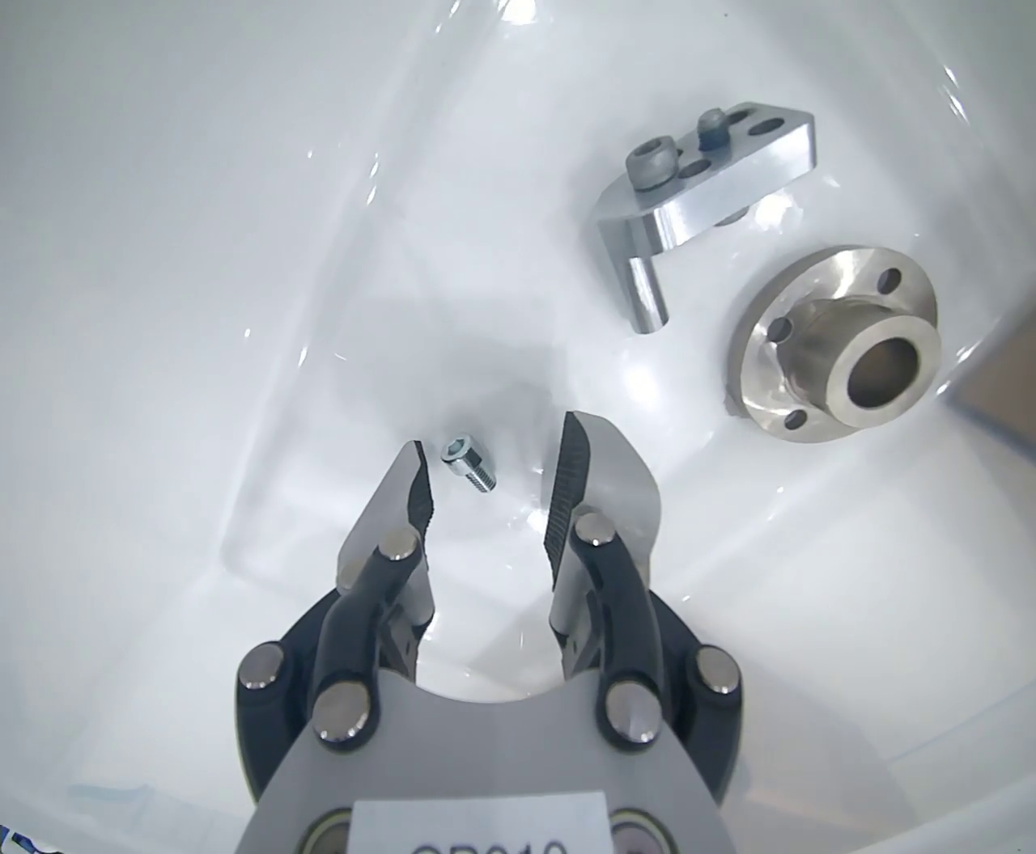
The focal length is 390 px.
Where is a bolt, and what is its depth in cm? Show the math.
Position in the image: (467, 460)
Edge pixels: (450, 442), (494, 486)
Size in the image = sqrt((494 - 450)^2 + (486 - 442)^2) = 62 px
Real size: about 2.2 cm
Depth = focal length * real size / size in the image = 390 * 2.2 / 62 = 13.8 cm
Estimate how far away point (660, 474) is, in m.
0.138
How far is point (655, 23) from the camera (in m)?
0.080
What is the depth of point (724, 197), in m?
0.077
